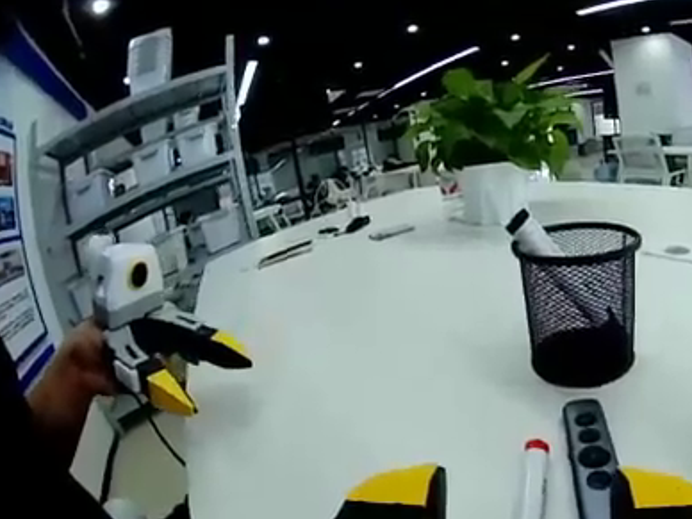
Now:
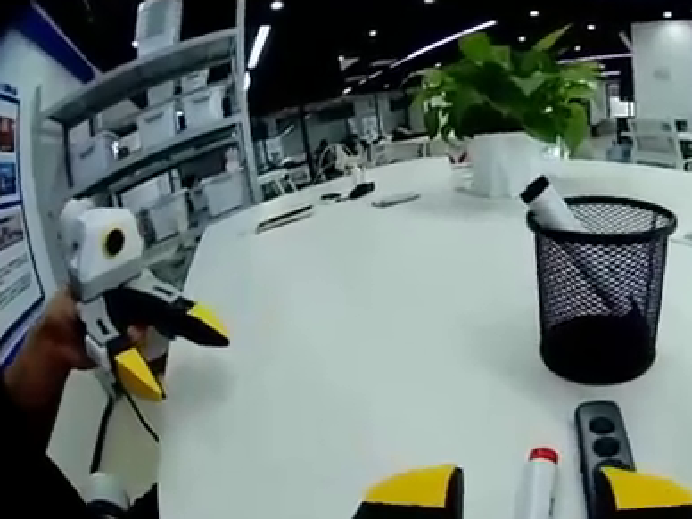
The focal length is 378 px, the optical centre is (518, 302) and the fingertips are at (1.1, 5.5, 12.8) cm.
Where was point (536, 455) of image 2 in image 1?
[530, 446]
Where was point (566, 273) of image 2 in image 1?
[548, 293]
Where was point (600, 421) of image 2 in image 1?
[584, 416]
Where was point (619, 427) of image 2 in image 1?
[600, 419]
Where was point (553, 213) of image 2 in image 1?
[535, 240]
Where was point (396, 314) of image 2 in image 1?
[400, 338]
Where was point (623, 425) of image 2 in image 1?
[604, 418]
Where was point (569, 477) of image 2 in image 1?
[559, 463]
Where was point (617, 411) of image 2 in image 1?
[599, 406]
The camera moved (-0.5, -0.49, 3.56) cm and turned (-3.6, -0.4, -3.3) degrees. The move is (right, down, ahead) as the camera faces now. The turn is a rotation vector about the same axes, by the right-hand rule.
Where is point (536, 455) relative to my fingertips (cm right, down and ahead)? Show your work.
Match in image 1: (530, 446)
Lens distortion: small
Corrected for the turn = (530, 446) rotated by (3.6, 0.4, 3.3) degrees = (525, 420)
Disparity in y = 420 - 455 = -35 px
Pixels from centre = 420 - 302 = 118 px
Depth = (focal length * move down - pixels from centre * move ahead) / disparity = (378 * (-0.49) - 118 * 3.56) / (-35) = (-185.22 - 420.08) / (-35) = -605.3 / (-35) = 17.3 cm
Right of the camera ~ 0.9 cm
Down from the camera ~ 7.4 cm
Offset = (right, down, depth) - fingertips = (0.9, 7.4, 17.3) - (1.1, 5.5, 12.8) = (-0.2, 1.9, 4.5) cm
Would closing now pinch that exact spot? no
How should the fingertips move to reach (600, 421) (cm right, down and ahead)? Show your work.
Match in image 1: (584, 416)
Lens distortion: small
Corrected for the turn = (584, 416) rotated by (3.6, 0.4, 3.3) degrees = (580, 394)
Disparity in y = 394 - 421 = -27 px
Pixels from centre = 394 - 302 = 92 px
Depth = (focal length * move down - pixels from centre * move ahead) / disparity = (378 * (-0.49) - 92 * 3.56) / (-27) = (-185.22 - 327.52) / (-27) = -512.74 / (-27) = 19.0 cm
Right of the camera ~ 4.3 cm
Down from the camera ~ 6.3 cm
Offset = (right, down, depth) - fingertips = (4.3, 6.3, 19.0) - (1.1, 5.5, 12.8) = (3.2, 0.8, 6.2) cm
Would closing now pinch that exact spot? no
